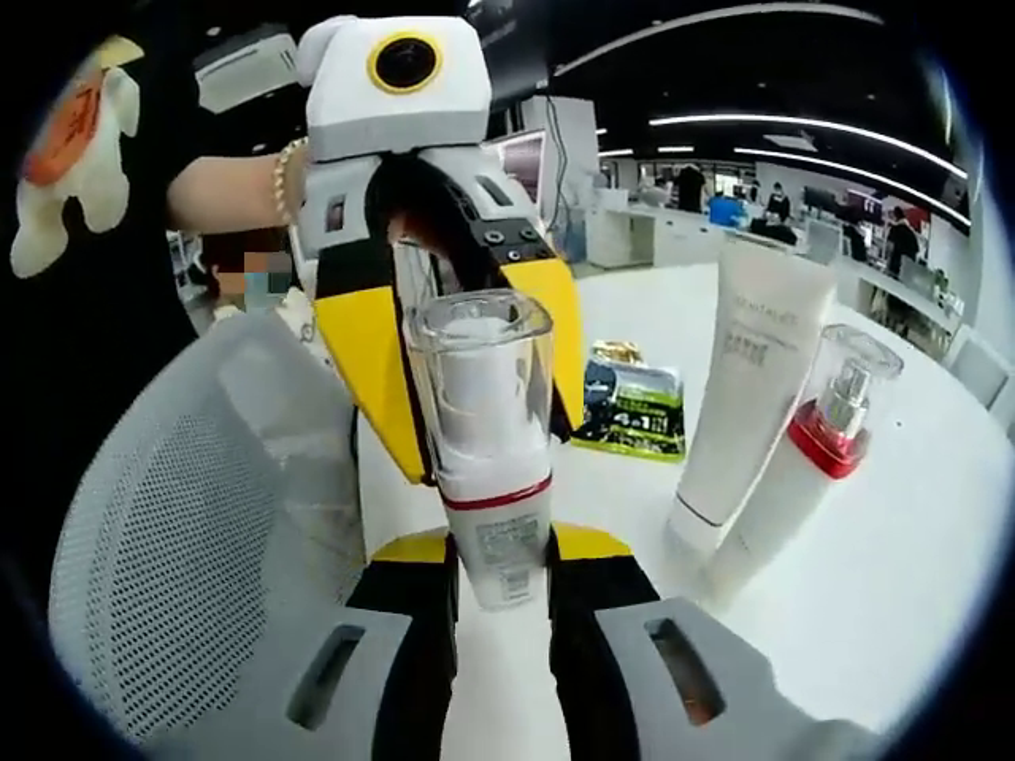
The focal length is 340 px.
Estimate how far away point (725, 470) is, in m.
0.146
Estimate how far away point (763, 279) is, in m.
0.107
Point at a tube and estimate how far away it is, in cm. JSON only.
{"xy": [777, 297], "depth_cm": 10.3}
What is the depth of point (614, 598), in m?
0.063
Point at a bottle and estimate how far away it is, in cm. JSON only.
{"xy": [481, 344], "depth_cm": 5.9}
